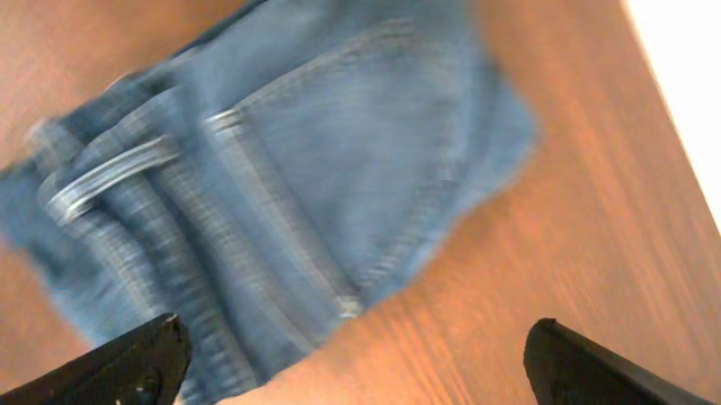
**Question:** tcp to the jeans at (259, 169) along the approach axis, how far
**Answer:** ~14.4 cm

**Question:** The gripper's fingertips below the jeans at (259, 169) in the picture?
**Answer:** yes

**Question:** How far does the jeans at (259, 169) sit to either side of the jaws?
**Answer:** 6.2 cm left

